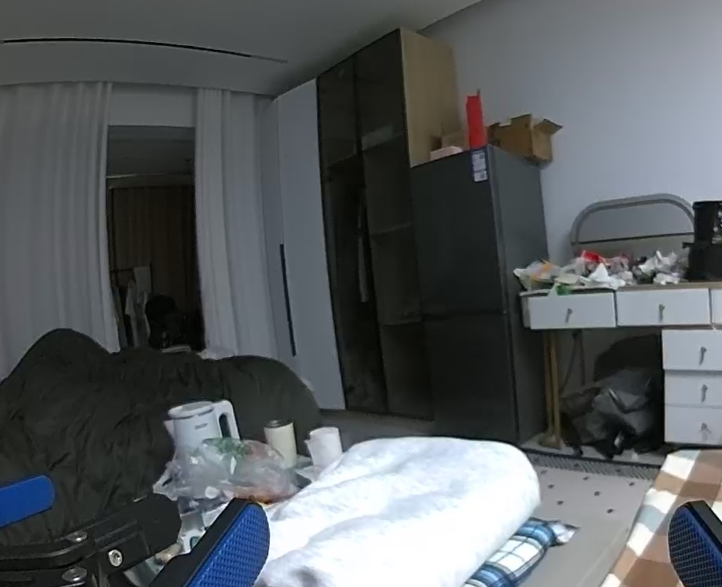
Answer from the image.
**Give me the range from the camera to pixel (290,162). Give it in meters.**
3.11

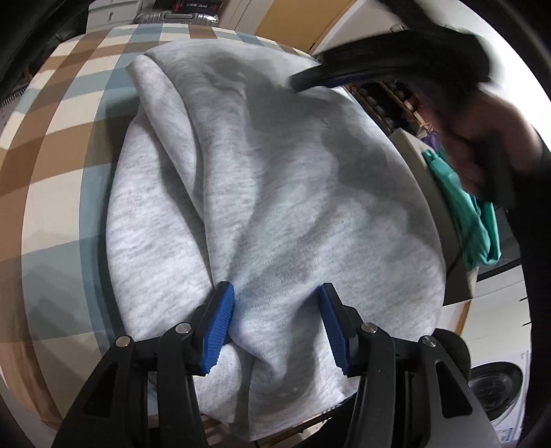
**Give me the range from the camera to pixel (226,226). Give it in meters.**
0.13

